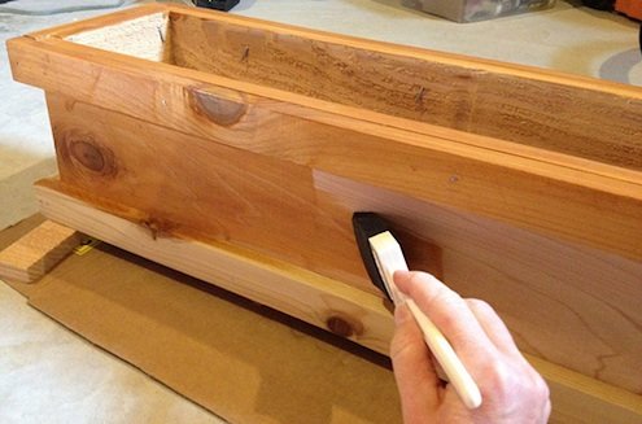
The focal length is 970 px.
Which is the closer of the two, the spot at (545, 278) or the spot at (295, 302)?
The spot at (545, 278)
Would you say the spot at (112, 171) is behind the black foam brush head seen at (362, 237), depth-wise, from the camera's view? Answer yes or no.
Yes
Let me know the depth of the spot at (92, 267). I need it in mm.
1029 mm
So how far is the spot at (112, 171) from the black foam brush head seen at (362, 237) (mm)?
304 mm
